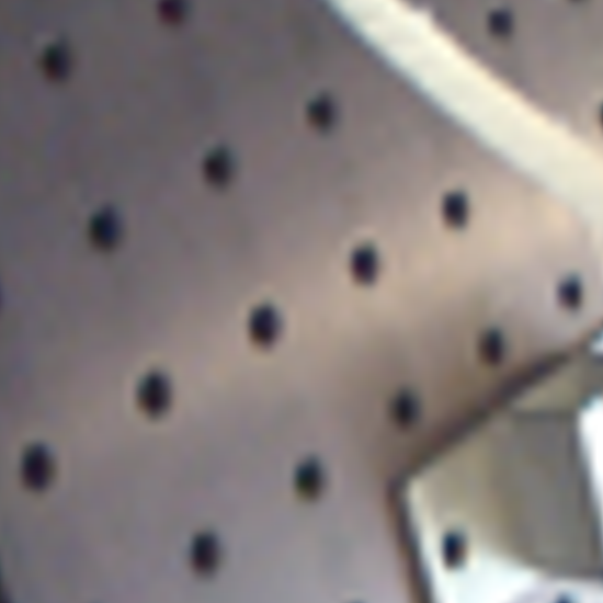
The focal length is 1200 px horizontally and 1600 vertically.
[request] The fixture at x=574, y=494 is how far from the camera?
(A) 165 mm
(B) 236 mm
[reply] B
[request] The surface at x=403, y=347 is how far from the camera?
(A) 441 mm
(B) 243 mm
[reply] B
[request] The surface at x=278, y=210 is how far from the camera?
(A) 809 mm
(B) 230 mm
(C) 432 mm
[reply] B
